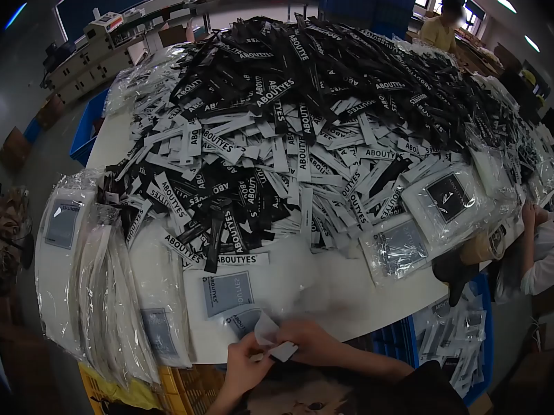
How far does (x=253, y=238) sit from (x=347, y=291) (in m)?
0.208

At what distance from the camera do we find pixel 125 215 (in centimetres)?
40.2

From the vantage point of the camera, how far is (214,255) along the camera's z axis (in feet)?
1.295

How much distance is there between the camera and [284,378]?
11.15 inches

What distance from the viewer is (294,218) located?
0.448 m

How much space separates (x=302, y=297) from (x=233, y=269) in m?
0.140

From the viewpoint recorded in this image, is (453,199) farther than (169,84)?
No

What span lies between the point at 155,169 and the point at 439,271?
2.265ft

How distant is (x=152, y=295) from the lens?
1.102 feet

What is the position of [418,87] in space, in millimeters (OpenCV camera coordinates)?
(316, -269, 341)

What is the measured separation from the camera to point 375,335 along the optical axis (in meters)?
0.646

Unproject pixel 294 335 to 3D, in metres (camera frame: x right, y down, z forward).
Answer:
(0.024, 0.182, 0.261)

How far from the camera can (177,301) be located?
34.2cm

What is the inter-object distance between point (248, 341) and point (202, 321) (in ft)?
0.412

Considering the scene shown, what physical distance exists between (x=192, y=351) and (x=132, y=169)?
0.458m

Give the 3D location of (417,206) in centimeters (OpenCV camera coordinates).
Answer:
(27.3, -0.2, 34.8)

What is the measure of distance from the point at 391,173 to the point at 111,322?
2.146 feet

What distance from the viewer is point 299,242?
404 mm

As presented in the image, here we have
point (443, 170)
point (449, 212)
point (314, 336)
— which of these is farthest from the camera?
point (443, 170)

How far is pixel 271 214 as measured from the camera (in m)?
0.423

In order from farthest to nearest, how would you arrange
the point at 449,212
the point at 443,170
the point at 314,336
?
the point at 443,170, the point at 449,212, the point at 314,336

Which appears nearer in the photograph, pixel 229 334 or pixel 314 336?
pixel 314 336

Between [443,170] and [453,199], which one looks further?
[443,170]
